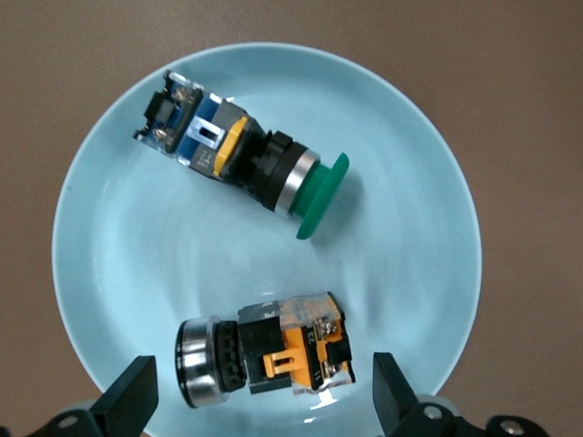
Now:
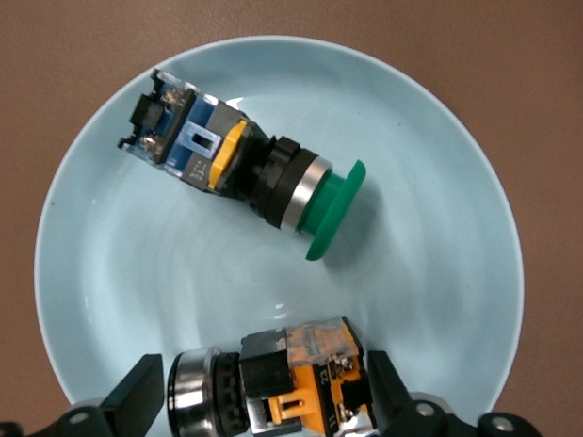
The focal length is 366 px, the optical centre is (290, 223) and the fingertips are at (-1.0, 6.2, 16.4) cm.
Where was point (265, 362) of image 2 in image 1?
[260, 326]
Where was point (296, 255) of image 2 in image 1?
[287, 235]
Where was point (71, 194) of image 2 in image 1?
[86, 179]
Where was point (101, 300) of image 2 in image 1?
[111, 276]
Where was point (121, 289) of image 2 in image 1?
[130, 265]
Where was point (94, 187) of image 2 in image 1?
[107, 174]
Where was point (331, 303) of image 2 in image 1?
[317, 279]
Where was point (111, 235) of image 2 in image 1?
[121, 218]
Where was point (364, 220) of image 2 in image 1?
[346, 206]
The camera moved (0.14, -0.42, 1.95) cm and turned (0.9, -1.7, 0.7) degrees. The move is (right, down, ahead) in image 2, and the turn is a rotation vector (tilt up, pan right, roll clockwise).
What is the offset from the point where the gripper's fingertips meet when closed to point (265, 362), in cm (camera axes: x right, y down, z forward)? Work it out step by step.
In image 1: (260, 326)
Lens distortion: small
With the camera's turn undone = (260, 326) rotated by (-0.9, 1.7, -0.7) degrees = (272, 332)
Shift in y = 332 − 362 = -30 px
Pixels from centre = 332 − 223 = 109 px
Depth = (focal length × move down − pixels from centre × move ahead) ÷ shift = (366 × (-0.42) − 109 × 1.95) ÷ (-30) = (-153.72 − 212.55) ÷ (-30) = -366.27 ÷ (-30) = 12.2 cm
Right of the camera = (x − centre x) × depth ÷ focal length = (265 − 290) × 12.2 ÷ 366 = -0.8 cm
Down from the camera = (y − centre y) × depth ÷ focal length = (362 − 223) × 12.2 ÷ 366 = 4.6 cm
From the fingertips = (right, down, depth) − fingertips = (-0.8, 4.6, 12.2) − (-1.0, 6.2, 16.4) = (0.2, -1.6, -4.2) cm
Between the fingers? no
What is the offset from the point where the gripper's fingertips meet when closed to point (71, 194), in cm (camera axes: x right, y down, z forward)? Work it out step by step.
In image 1: (86, 179)
Lens distortion: small
With the camera's turn undone = (86, 179) rotated by (-0.9, 1.7, -0.7) degrees = (100, 188)
Shift in x = 100 − 71 = 29 px
Pixels from centre = 100 − 290 = -190 px
Depth = (focal length × move right − pixels from centre × move ahead) ÷ shift = (366 × 0.14 − (-190) × 1.95) ÷ 29 = (51.24 − (-370.5)) ÷ 29 = 421.74 ÷ 29 = 14.5 cm
Right of the camera = (x − centre x) × depth ÷ focal length = (71 − 290) × 14.5 ÷ 366 = -8.7 cm
Down from the camera = (y − centre y) × depth ÷ focal length = (194 − 223) × 14.5 ÷ 366 = -1.1 cm
From the fingertips = (right, down, depth) − fingertips = (-8.7, -1.1, 14.5) − (-1.0, 6.2, 16.4) = (-7.7, -7.3, -1.9) cm
Between the fingers? no
